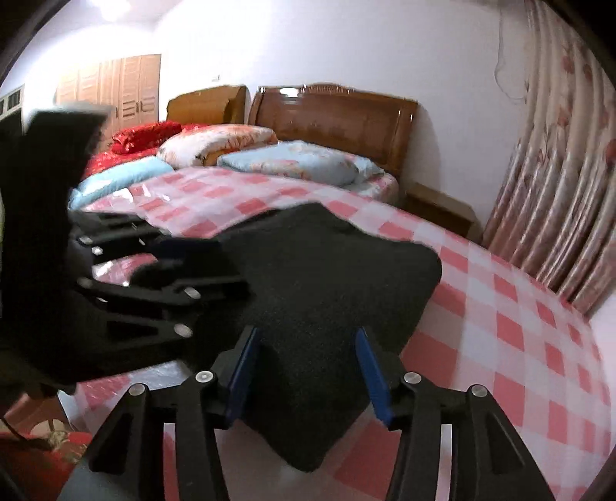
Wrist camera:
(1) Guess how far pixel (199, 98) is from the lens.
Solution: 86.2 inches
(2) depth from camera for pixel (195, 119)
Solution: 89.4 inches
(3) At what distance from the camera does pixel (283, 278) appear?
Solution: 6.5 inches
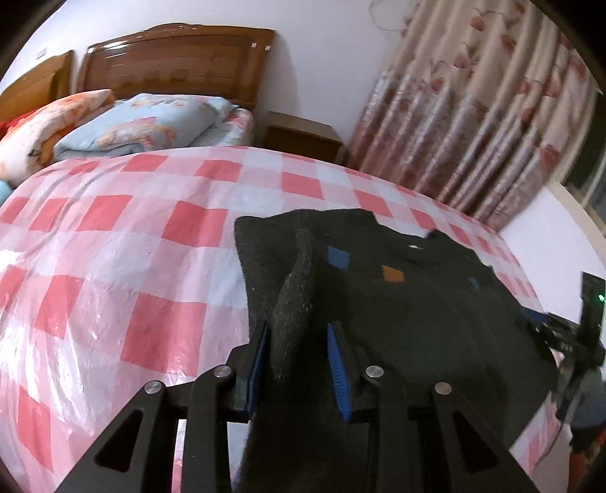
(4) Guess how far pixel (488, 351) is from the lens.
Solution: 6.4 inches
(5) depth from camera for pixel (386, 277)
Solution: 8.1 inches
(6) At what distance from the camera does pixel (247, 363) appear?
Solution: 3.3 inches
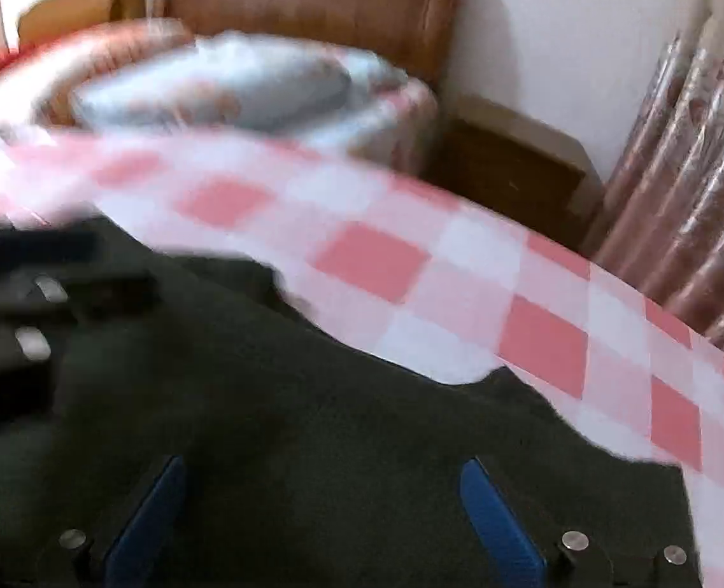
(7) Guess how far pixel (185, 105) is from the lens.
Solution: 24.6 inches
(8) depth from camera for pixel (2, 291)
Solution: 2.5 inches
(9) At what distance from the camera does pixel (262, 181) appear?
Solution: 10.9 inches
